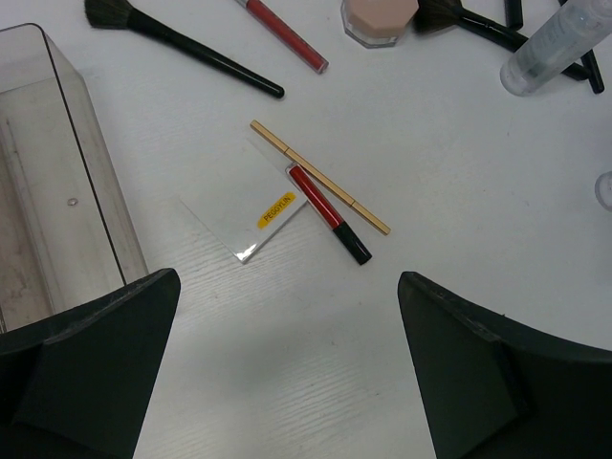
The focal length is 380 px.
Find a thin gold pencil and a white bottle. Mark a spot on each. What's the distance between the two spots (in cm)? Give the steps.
Thin gold pencil: at (255, 124), depth ≈ 32.2 cm
White bottle: at (580, 24), depth ≈ 27.4 cm
Difference in the image plane ≈ 25.4 cm
Depth difference = 32.2 - 27.4 = 4.8 cm
Distance = √(difference in the image plane² + depth difference²) = √(25.4² + 4.8²) = 25.8 cm
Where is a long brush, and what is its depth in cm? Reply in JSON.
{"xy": [118, 18], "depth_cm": 32.0}
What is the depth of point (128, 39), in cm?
32.9
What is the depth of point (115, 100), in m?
0.319
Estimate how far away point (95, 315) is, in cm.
9.5
